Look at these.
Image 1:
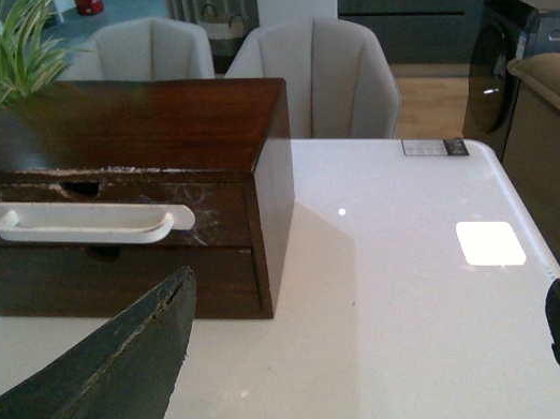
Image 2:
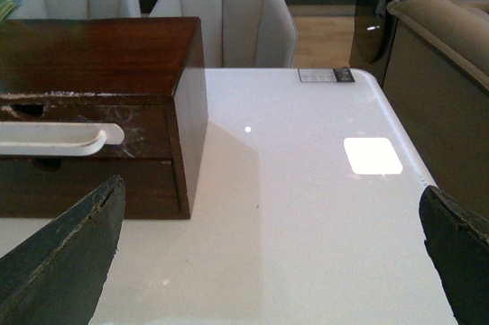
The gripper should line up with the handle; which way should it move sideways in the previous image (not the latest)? Left.
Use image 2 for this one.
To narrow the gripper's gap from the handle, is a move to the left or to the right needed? Left.
